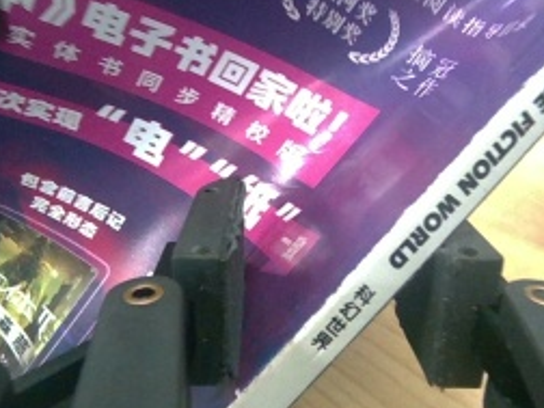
Estimate, in the real 3D scene, the distance from point (352,7) to point (270,171). In millimeters, please. Return JSON.
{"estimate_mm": 37}

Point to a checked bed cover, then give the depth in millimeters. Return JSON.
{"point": null, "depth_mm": null}

Depth reading at point (307,31)? In millimeters, please. Return JSON.
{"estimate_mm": 92}

Locate a purple cover with one point. Return JSON.
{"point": [143, 93]}

